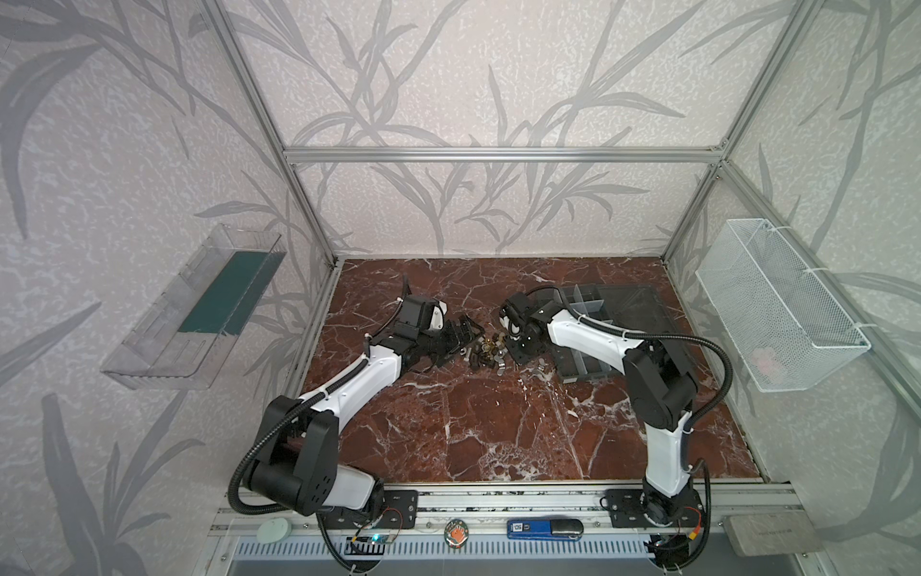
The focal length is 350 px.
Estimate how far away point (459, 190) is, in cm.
108.5
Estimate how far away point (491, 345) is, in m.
1.004
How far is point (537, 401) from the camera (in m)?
0.914
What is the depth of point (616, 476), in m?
0.799
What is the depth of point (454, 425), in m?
0.875
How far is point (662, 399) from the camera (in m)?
0.516
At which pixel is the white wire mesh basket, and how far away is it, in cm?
(788, 325), 64.3 cm
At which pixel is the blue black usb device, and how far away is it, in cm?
(536, 530), 69.3 cm
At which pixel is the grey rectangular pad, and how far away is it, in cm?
(772, 534), 69.8 cm
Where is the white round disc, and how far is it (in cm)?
(277, 529), 71.1 cm
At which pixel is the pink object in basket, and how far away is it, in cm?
(763, 359), 76.4 cm
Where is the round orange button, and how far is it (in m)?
(456, 534), 0.719 m
